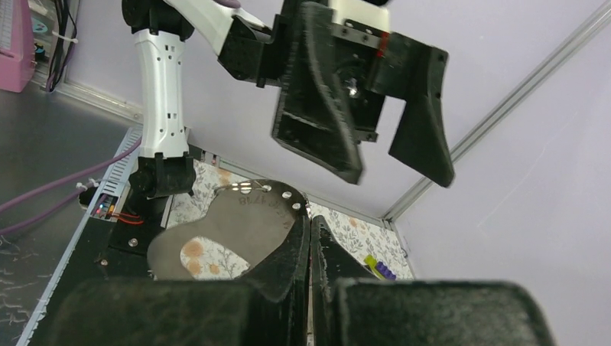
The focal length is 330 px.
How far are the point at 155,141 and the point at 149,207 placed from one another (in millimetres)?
136

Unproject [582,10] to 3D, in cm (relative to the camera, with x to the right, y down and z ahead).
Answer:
(65.8, -38.6, 77.3)

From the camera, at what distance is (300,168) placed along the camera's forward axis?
984 mm

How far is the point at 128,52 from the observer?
73.3 cm

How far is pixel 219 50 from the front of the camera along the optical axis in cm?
38.6

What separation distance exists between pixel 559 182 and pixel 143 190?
86.1 cm

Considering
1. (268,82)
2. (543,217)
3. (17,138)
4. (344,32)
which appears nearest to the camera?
(344,32)

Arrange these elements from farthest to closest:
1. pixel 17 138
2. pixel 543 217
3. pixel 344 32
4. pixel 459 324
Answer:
pixel 543 217
pixel 17 138
pixel 344 32
pixel 459 324

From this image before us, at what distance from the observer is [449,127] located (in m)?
0.952

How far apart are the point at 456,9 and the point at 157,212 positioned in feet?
2.518

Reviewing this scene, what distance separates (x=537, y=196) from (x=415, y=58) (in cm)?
68.2

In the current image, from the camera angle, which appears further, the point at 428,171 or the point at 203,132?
the point at 203,132

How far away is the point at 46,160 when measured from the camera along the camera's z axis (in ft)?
1.922

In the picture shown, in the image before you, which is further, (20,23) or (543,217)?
(543,217)

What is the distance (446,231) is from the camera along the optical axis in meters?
0.948

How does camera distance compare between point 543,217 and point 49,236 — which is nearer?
point 49,236

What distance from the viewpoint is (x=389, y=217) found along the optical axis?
1.155 metres

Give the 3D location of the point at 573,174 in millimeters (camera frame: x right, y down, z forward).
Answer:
(594, 4, 713)

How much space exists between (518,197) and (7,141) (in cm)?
106.9

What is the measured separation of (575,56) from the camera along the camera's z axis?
0.799 m

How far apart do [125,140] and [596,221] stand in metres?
0.998

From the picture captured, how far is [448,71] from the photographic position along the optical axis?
84.1 centimetres

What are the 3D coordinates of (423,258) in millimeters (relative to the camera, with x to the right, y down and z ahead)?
(359, 260, 992)
